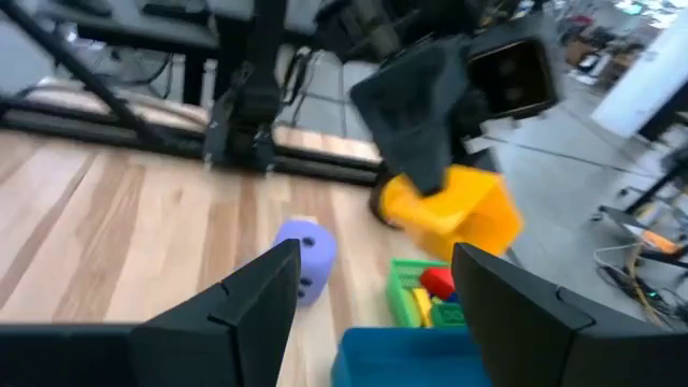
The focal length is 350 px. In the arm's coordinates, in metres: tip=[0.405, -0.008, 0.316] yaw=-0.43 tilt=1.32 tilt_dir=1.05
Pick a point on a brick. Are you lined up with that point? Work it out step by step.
Brick: pixel (457, 210)
Going straight down, the gripper lands: below the picture
Error right in the picture ≈ 0.032 m
Error up in the picture ≈ 0.027 m
Picture right, in the arm's axes = (cos(yaw), sin(yaw)) = (cos(-0.43), sin(-0.43)) = (0.909, -0.417)
Picture up, in the arm's axes = (-sin(yaw), cos(yaw)) = (0.417, 0.909)
Move = error right × picture right + error up × picture up = 0.032 × (0.909, -0.417) + 0.027 × (0.417, 0.909) = (0.040, 0.011) m
Target = tip + move = (0.405, -0.008) + (0.040, 0.011) = (0.445, 0.003) m
Length of the move = √(0.040² + 0.011²) = 0.041 m
Lined up (within 0.02 m)? 0.041 ≥ 0.02, so no
